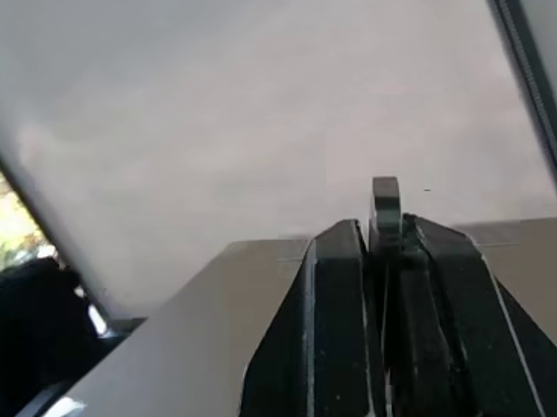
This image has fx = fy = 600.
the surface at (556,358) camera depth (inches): 2.6
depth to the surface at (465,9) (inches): 30.5
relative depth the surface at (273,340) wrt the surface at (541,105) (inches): -26.3
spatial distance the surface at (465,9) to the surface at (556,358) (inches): 31.2
